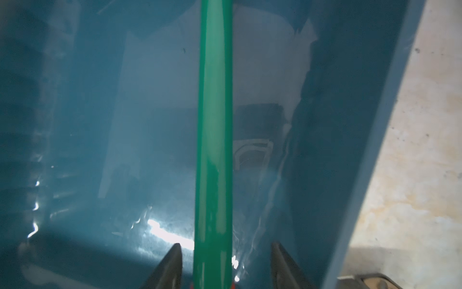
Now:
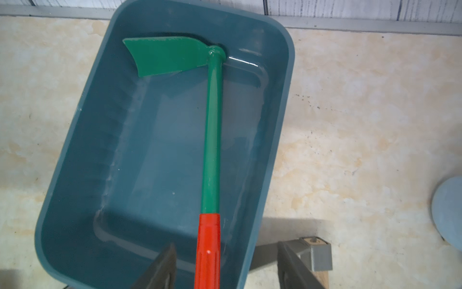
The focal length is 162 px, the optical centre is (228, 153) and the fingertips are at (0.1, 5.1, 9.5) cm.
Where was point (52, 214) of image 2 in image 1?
out of view
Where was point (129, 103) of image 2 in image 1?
[44, 38]
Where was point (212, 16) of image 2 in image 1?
out of view
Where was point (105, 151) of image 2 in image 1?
[14, 137]
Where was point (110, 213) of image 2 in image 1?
[49, 238]
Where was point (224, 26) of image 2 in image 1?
out of view
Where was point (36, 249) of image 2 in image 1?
out of view
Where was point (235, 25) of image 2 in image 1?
out of view
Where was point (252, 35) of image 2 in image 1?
out of view
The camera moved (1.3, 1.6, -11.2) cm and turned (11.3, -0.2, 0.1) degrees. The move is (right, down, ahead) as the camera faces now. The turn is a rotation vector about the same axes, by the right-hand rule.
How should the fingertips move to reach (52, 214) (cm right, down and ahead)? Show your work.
In image 1: out of view, so can't triangulate
Depth ~ 18.3 cm
Right of the camera ~ -19.9 cm
Down from the camera ~ 6.4 cm
Offset = (right, down, depth) - fingertips = (-19.9, 6.4, 18.3) - (0.1, 5.1, 9.5) = (-20.0, 1.3, 8.8) cm
Would closing now pinch that exact spot? no
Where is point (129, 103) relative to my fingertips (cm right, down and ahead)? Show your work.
In image 1: (44, 38)
Lens distortion: small
Corrected for the turn = (44, 38) rotated by (-11.3, 0.2, -0.1) degrees = (65, 81)
Disparity in x = 65 - 129 = -64 px
Pixels from centre = 65 - 228 = -163 px
Depth = (focal length * move right - pixels from centre * move ahead) / disparity = (162 * 1.3 - (-163) * (-11.2)) / (-64) = (210.6 - 1825.6) / (-64) = -1615 / (-64) = 25.2 cm
Right of the camera ~ -15.3 cm
Down from the camera ~ -7.2 cm
Offset = (right, down, depth) - fingertips = (-15.3, -7.2, 25.2) - (0.1, 5.1, 9.5) = (-15.4, -12.3, 15.7) cm
Would closing now pinch that exact spot? no
